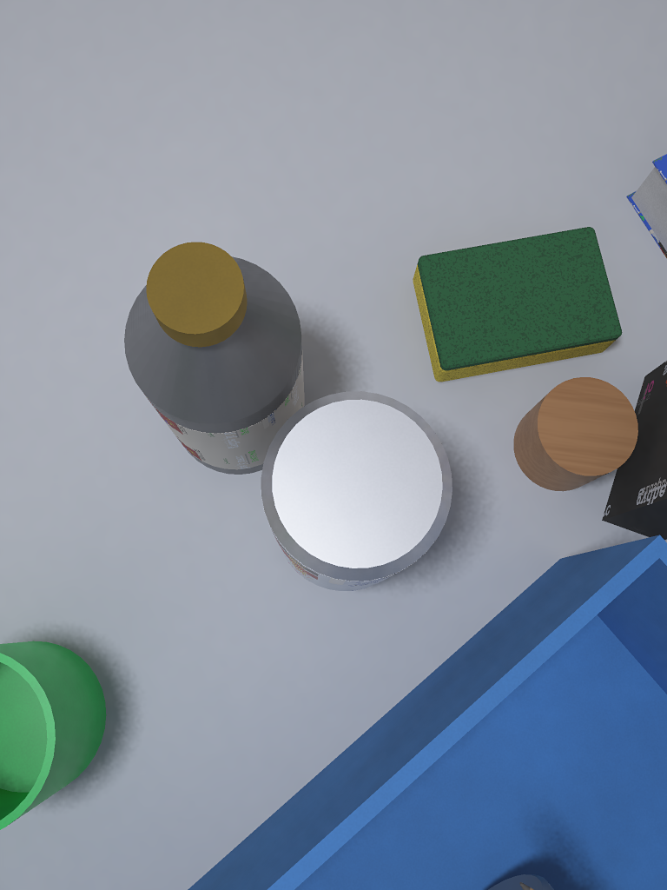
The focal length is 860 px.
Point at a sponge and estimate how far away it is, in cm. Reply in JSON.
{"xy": [515, 303], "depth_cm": 40.7}
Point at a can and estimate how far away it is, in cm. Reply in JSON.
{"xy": [355, 489], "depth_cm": 29.2}
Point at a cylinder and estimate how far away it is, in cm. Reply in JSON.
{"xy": [576, 435], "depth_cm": 37.6}
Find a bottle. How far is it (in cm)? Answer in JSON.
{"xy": [217, 354], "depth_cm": 28.3}
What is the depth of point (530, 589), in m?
0.397
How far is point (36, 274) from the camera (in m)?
0.433
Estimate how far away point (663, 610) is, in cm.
32.4
